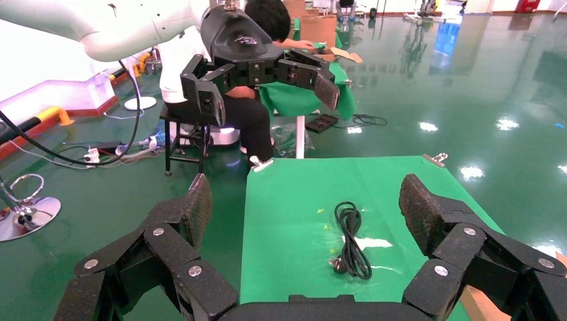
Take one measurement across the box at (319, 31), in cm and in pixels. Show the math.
Physical size ≈ 38.5 cm
Opposite edges: (300, 31), (335, 31)
Size in pixels = 335 - 300 = 35 px
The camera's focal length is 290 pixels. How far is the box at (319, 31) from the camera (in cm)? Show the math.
Distance = focal length · physical size / size in pixels = 290 · 38.5 / 35 = 319.0 cm
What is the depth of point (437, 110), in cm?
267.2
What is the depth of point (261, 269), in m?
0.581
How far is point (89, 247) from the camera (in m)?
1.314
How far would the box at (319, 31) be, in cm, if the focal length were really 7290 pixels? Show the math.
Distance = focal length · physical size / size in pixels = 7290 · 38.5 / 35 = 8019.0 cm
